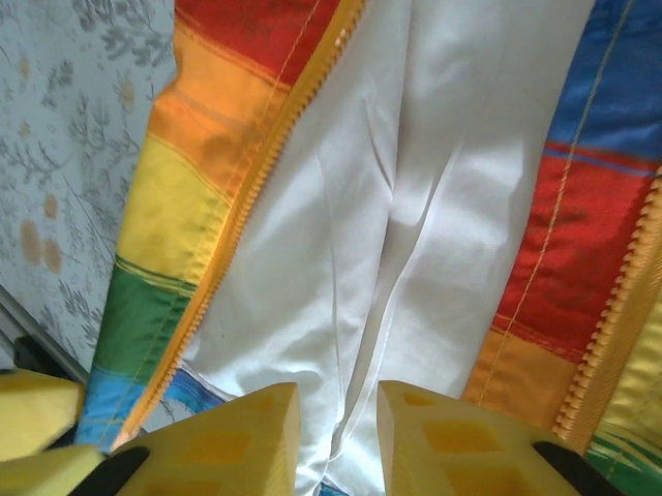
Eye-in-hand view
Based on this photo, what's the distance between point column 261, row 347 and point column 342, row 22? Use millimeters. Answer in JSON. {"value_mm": 130}
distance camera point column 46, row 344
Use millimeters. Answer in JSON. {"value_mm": 343}
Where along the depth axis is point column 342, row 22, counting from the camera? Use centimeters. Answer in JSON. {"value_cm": 13.7}
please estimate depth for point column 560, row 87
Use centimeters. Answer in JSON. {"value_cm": 11.1}
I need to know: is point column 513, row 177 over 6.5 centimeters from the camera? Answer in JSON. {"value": true}
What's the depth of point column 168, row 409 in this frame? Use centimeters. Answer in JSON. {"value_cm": 25.0}
